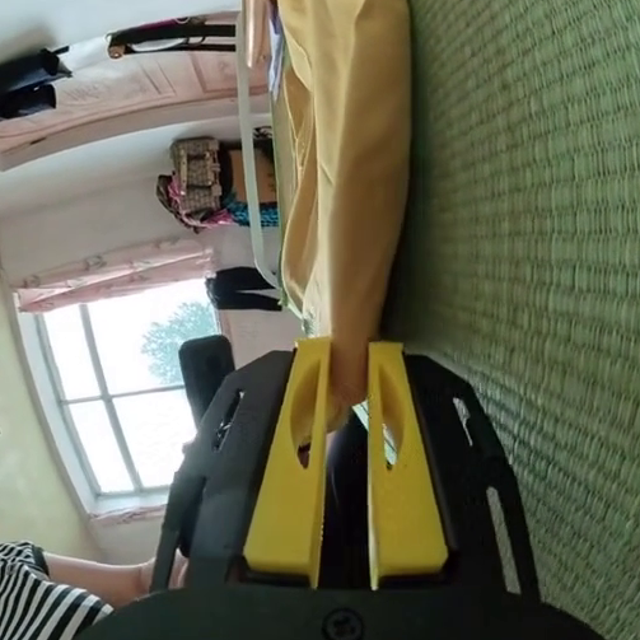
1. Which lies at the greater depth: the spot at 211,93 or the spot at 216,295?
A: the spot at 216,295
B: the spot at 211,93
A
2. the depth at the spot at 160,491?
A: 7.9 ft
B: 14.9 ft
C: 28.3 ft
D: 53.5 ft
B
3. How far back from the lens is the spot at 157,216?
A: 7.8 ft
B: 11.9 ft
B
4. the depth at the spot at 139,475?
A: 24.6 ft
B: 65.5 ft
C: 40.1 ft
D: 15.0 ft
D
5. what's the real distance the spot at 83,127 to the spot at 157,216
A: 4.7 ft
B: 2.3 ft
A
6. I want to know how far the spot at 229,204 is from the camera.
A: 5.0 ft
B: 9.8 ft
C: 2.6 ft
B
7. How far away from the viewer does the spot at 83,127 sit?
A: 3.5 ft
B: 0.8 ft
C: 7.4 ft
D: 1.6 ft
C
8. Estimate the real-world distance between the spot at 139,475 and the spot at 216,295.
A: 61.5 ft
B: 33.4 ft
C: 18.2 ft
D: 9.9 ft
D
